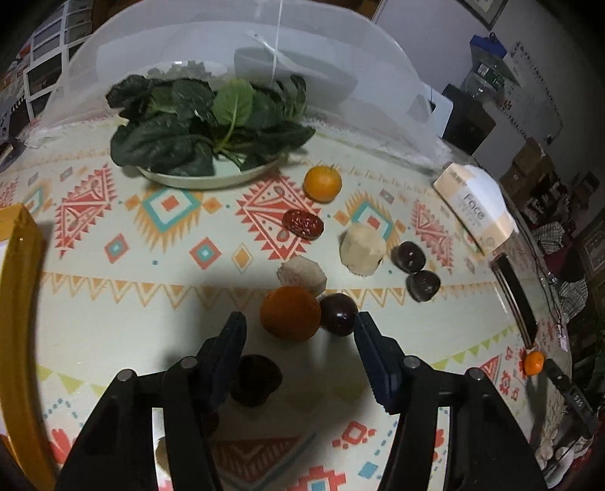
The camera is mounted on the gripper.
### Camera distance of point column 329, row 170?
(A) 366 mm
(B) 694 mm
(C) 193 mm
C

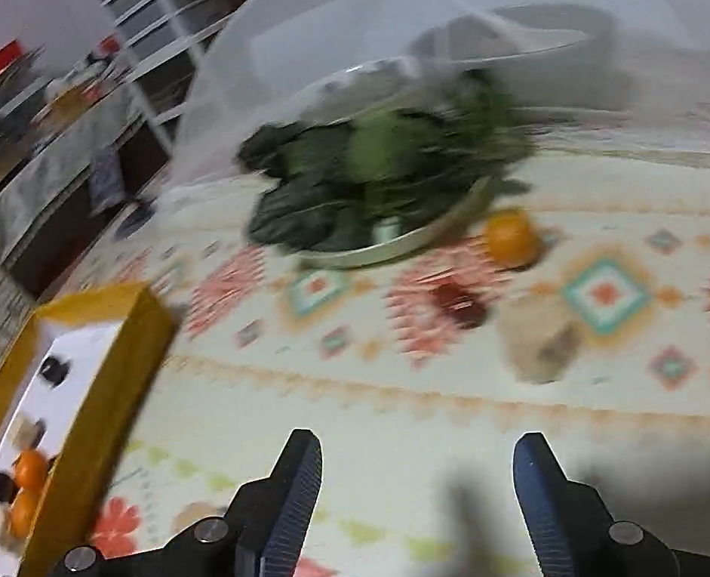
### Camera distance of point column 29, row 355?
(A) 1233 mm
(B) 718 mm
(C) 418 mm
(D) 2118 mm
C

